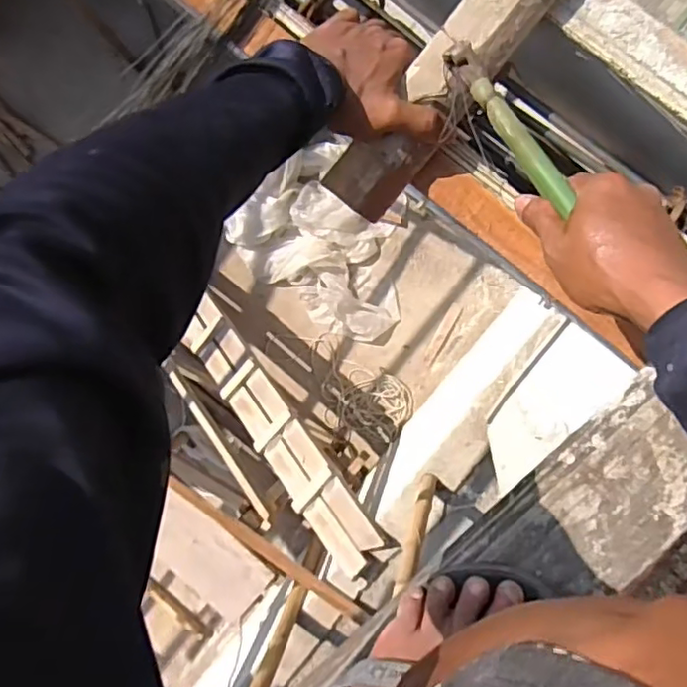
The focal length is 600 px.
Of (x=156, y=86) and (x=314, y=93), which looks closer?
(x=314, y=93)

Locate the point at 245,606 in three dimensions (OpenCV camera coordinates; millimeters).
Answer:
(-378, 1018, 2657)

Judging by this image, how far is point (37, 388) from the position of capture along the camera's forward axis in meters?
0.201

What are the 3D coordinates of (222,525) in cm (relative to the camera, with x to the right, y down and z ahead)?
(-48.0, 71.3, 266.3)

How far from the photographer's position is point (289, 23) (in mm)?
481

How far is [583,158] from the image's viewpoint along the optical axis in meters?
0.509

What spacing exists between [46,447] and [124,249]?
0.116m

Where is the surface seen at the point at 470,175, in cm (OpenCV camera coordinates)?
(10.6, -14.2, 48.0)

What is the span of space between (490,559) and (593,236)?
0.268 meters

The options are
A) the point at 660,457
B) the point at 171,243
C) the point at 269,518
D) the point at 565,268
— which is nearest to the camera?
the point at 171,243

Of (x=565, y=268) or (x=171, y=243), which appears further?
(x=565, y=268)

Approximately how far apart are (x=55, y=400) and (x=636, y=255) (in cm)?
29.0

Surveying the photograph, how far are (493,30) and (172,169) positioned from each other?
0.895 ft

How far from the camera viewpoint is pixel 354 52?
43.1 centimetres

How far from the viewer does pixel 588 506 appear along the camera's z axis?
463 mm

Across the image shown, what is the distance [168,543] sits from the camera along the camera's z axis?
275.0 centimetres

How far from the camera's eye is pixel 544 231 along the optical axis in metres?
0.380

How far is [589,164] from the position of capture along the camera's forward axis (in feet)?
1.679

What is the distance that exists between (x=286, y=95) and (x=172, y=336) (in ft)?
0.552

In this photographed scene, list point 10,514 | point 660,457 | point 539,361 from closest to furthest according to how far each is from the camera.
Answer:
point 10,514, point 660,457, point 539,361

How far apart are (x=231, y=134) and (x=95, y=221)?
115 mm

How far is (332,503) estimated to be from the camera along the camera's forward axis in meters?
2.699

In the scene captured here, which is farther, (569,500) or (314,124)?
(569,500)
